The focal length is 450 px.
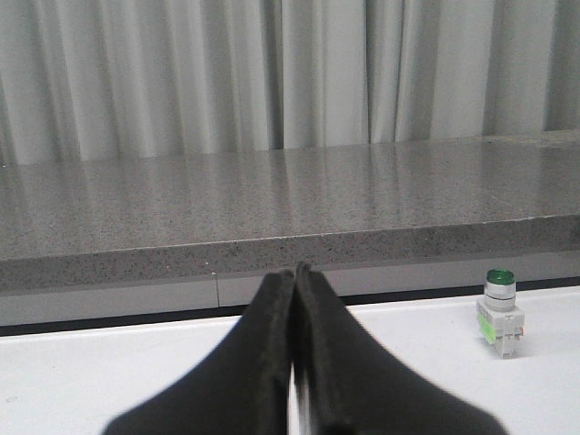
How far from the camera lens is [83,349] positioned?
50.6 cm

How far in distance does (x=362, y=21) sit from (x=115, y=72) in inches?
22.88

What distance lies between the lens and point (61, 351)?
19.90 inches

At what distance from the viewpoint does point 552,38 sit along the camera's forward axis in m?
1.051

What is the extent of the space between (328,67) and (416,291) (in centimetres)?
65.7

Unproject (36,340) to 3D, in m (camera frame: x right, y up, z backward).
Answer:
(-0.292, -0.140, -0.530)

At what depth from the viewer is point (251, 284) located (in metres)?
0.543

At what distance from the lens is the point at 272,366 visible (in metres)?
0.076

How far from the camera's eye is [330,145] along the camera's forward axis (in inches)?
43.67

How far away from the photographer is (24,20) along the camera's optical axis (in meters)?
0.994

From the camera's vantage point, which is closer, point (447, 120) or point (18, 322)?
point (18, 322)

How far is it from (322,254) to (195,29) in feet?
2.270

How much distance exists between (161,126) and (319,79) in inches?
15.56

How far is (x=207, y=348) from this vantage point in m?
0.491

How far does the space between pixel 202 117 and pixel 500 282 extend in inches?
31.92

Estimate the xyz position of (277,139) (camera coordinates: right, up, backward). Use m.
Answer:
(-0.031, 0.196, -1.113)

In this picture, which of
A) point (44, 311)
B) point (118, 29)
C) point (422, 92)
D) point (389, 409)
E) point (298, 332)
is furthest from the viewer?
point (422, 92)

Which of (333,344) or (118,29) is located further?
(118,29)

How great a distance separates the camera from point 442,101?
110.8 centimetres

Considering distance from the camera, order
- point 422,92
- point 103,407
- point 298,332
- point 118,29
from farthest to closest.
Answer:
point 422,92 → point 118,29 → point 103,407 → point 298,332

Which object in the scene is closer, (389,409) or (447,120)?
(389,409)

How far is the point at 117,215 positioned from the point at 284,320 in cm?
60.4

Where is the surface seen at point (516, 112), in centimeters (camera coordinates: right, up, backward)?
(57.3, 26.6, -113.5)
